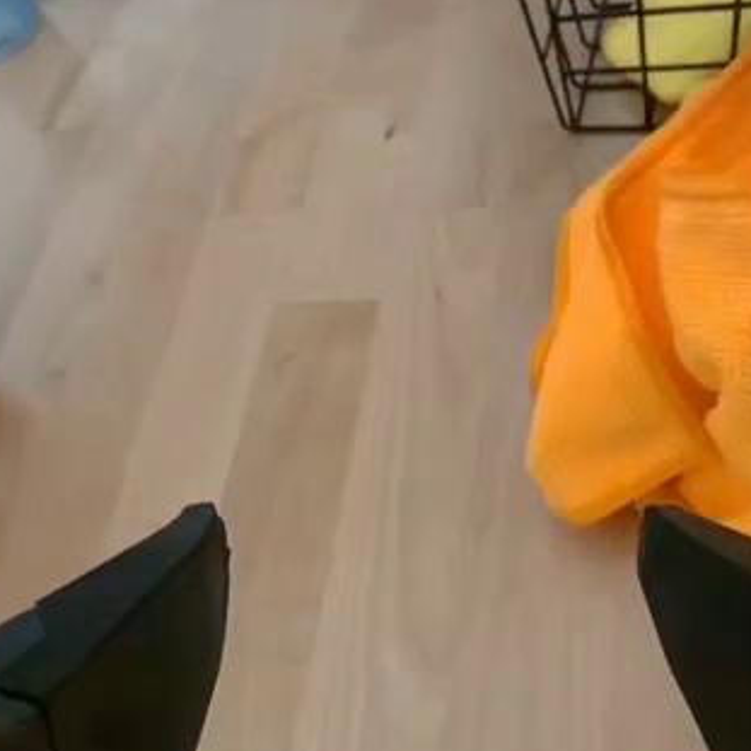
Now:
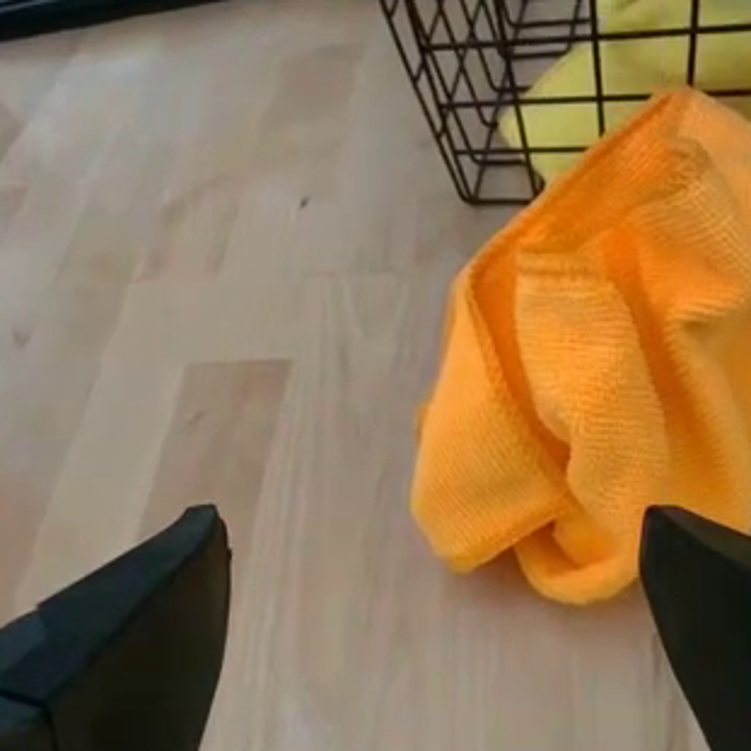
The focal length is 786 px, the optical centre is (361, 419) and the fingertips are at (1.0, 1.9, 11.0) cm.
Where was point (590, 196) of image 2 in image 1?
[739, 112]
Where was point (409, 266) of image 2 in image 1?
[506, 200]
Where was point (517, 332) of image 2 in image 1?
[660, 264]
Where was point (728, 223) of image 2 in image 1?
out of view
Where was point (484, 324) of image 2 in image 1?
[618, 256]
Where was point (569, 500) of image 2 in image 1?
[707, 449]
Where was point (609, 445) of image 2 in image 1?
out of view
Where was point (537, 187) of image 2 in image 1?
[654, 109]
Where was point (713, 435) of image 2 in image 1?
out of view
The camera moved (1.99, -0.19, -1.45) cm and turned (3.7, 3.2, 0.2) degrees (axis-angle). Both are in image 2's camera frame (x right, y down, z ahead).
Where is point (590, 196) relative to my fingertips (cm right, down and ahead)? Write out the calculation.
In image 1: (739, 112)
Lens distortion: small
Corrected for the turn = (739, 112) rotated by (-3.7, -3.2, -0.2) degrees = (678, 175)
Shift in x = 678 - 590 = 88 px
Pixels from centre = 678 - 361 = 317 px
Depth = (focal length · move right - pixels from centre · move ahead) / shift = (786 · 1.99 - 317 · (-1.45)) / 88 = (1564.14 - (-459.65)) / 88 = 2023.79 / 88 = 23.0 cm
Right of the camera = (x - centre x) · depth / focal length = (590 - 361) · 23.0 / 786 = 6.7 cm
Down from the camera = (y - centre y) · depth / focal length = (196 - 419) · 23.0 / 786 = -6.5 cm
From the fingertips = (right, down, depth) - fingertips = (6.7, -6.5, 23.0) - (1.0, 1.9, 11.0) = (5.7, -8.4, 12.0) cm
Between the fingers? no
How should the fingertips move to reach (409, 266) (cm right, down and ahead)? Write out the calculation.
In image 1: (506, 200)
Lens distortion: small
Corrected for the turn = (506, 200) rotated by (-3.7, -3.2, -0.2) degrees = (458, 255)
Shift in x = 458 - 409 = 49 px
Pixels from centre = 458 - 361 = 97 px
Depth = (focal length · move right - pixels from centre · move ahead) / shift = (786 · 1.99 - 97 · (-1.45)) / 49 = (1564.14 - (-140.65)) / 49 = 1704.79 / 49 = 34.8 cm
Right of the camera = (x - centre x) · depth / focal length = (409 - 361) · 34.8 / 786 = 2.1 cm
Down from the camera = (y - centre y) · depth / focal length = (266 - 419) · 34.8 / 786 = -6.8 cm
From the fingertips = (right, down, depth) - fingertips = (2.1, -6.8, 34.8) - (1.0, 1.9, 11.0) = (1.1, -8.7, 23.8) cm
Between the fingers? no
